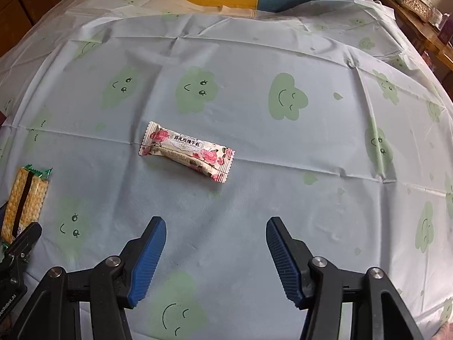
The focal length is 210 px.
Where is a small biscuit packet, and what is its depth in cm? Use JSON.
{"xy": [209, 159], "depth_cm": 17.2}
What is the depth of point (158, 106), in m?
0.204
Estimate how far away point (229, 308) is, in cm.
13.2
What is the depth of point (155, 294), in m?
0.137
